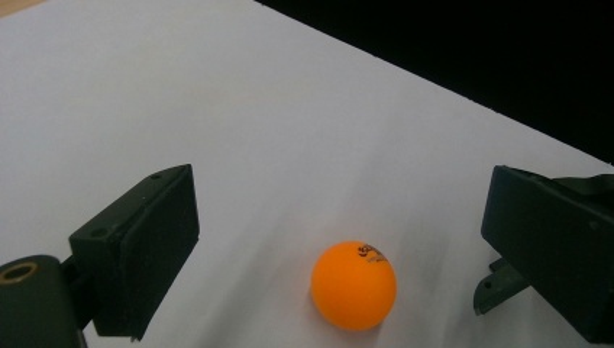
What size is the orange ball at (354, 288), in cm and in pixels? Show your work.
True size: about 3.8 cm
Opposite edges: (354, 241), (354, 329)
Apparent size = 329 - 241 = 88 px
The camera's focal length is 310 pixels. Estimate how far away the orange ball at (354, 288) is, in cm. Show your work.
Depth = focal length * true size / apparent size = 310 * 3.8 / 88 = 13.4 cm
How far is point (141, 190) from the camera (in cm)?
8.0
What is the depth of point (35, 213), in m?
0.156
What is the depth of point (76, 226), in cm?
15.7
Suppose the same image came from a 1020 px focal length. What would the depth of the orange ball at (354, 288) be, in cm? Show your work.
Depth = focal length * true size / apparent size = 1020 * 3.8 / 88 = 44.0 cm
